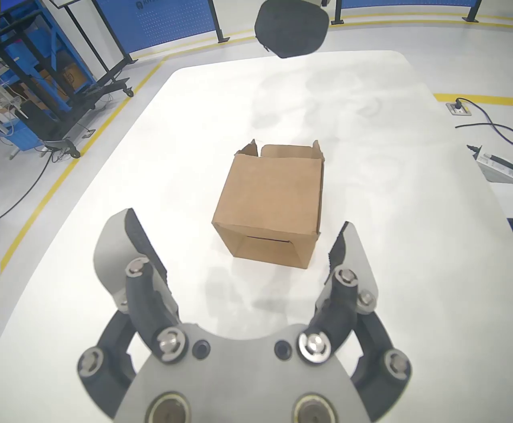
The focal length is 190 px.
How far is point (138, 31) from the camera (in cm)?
245.4
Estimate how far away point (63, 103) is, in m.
1.823
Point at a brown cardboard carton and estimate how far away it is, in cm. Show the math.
Pixel: (267, 212)
Opposite edges: (222, 190), (320, 206)
Size in pixels = √((320 − 222)² + (206 − 190)²) = 99 px
Physical size ≈ 8.4 cm
Depth = focal length × physical size ÷ size in pixels = 190 × 8.4 ÷ 99 = 16.1 cm
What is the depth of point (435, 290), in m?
0.170
